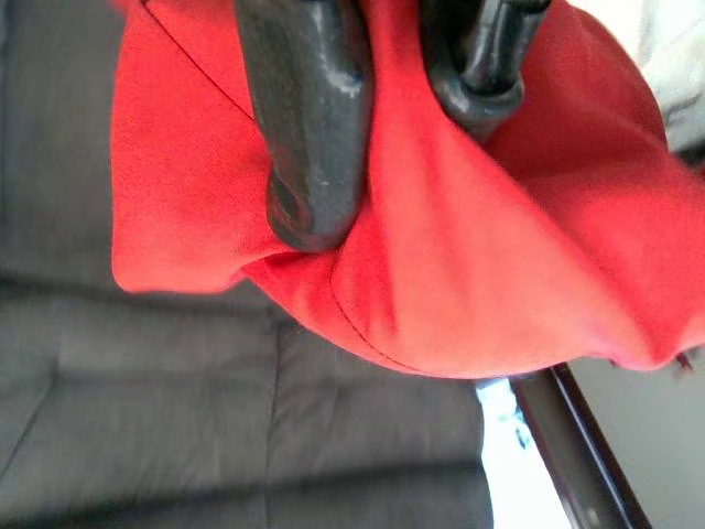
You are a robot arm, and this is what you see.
### From the viewpoint of this shot, is the red cloth @ (463, 254) under 10 cm away?
Yes

### Estimate the camera's range to the point at (273, 470).
86.6 cm

### Of the point at (332, 445) and the point at (216, 249), which has the smaller depth?
The point at (216, 249)

### What's the depth of the point at (497, 352) in this frame?
7.2 cm

### When you look at this photo, can you tell me which of the two, the point at (379, 497) or the point at (684, 171), is positioned farther away from the camera that took it?
The point at (379, 497)

### How far into the scene is the point at (172, 250), counting from the camera?
10.1 cm

